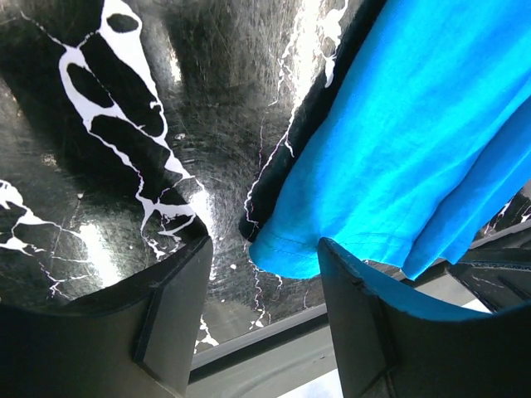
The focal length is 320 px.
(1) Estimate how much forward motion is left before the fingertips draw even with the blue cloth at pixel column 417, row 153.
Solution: 3.9 centimeters
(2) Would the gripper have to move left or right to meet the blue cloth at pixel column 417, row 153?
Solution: right
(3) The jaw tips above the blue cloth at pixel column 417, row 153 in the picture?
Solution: no
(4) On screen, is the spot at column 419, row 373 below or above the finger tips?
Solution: below
